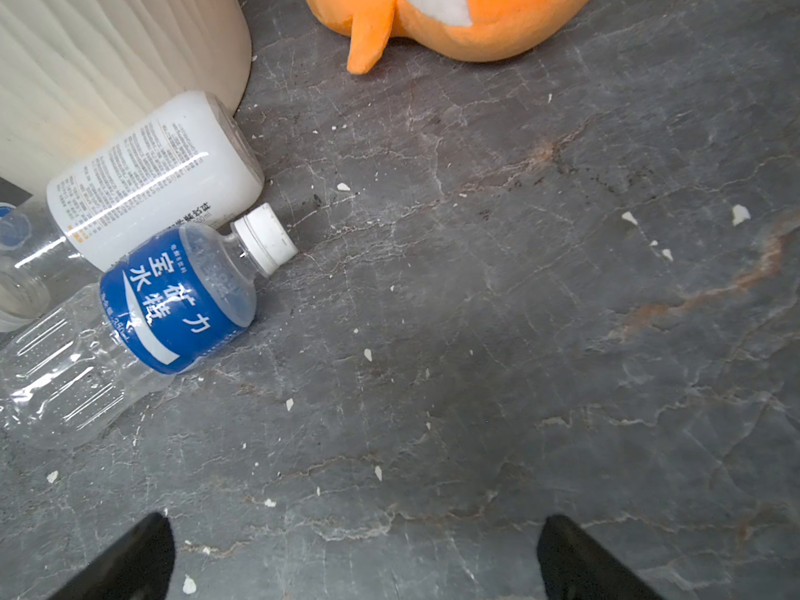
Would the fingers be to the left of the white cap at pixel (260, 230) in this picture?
nope
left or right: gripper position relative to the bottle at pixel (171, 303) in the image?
right
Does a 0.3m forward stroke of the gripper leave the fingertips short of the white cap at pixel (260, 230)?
nope
